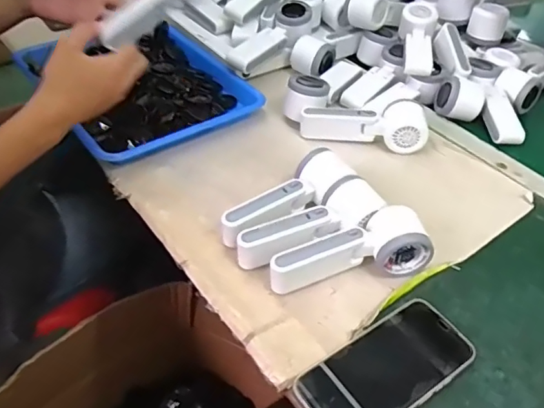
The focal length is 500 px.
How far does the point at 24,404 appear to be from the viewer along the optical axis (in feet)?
2.614

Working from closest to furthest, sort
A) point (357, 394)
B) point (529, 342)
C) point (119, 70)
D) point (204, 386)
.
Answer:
point (357, 394), point (529, 342), point (119, 70), point (204, 386)

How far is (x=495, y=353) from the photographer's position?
47.0 centimetres

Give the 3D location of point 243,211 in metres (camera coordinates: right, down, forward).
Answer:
(-0.030, 0.008, 0.531)

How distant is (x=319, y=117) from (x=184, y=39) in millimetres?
349

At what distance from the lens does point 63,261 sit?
73.9 centimetres

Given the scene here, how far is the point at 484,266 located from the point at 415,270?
8.8 cm

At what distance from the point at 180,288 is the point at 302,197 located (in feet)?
1.356

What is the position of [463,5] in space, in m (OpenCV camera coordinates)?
(0.327, -0.340, 0.847)

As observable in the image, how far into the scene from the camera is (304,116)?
67.9 cm

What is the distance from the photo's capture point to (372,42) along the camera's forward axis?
850 millimetres

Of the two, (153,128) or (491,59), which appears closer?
(153,128)

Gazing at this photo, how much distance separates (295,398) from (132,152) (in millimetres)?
350

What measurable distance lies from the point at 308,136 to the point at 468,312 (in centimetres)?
31.4

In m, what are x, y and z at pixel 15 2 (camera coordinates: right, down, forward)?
(-0.363, -0.285, 0.720)

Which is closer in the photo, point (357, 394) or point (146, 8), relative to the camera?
point (357, 394)

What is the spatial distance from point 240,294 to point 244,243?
0.054 metres

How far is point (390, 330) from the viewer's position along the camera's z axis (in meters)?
0.471

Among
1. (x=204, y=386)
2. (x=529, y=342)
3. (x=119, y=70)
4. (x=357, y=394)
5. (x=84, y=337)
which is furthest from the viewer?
(x=204, y=386)

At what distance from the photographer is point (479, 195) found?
2.043 feet

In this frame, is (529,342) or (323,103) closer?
(529,342)

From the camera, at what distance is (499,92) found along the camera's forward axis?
0.755 m

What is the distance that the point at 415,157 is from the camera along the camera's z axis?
0.675 m
